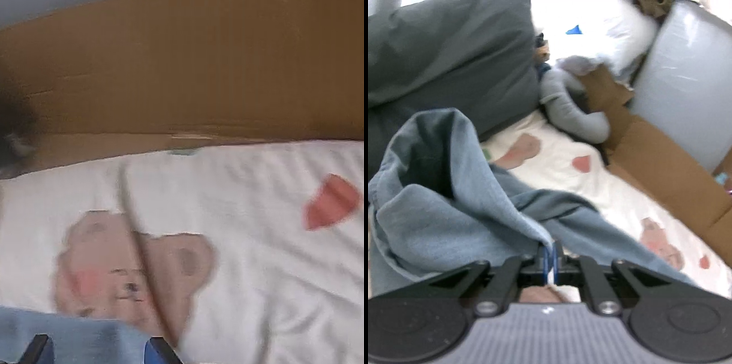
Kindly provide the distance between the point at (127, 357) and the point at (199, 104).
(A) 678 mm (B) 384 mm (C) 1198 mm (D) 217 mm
(B) 384 mm
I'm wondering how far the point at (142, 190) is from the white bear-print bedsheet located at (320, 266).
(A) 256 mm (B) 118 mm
(A) 256 mm
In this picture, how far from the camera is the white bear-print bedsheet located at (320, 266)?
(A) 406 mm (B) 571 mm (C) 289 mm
(A) 406 mm
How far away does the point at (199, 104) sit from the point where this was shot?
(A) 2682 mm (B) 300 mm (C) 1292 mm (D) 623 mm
(D) 623 mm
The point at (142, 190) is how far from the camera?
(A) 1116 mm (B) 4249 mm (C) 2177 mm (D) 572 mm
(D) 572 mm
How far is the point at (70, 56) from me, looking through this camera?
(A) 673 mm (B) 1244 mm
(A) 673 mm
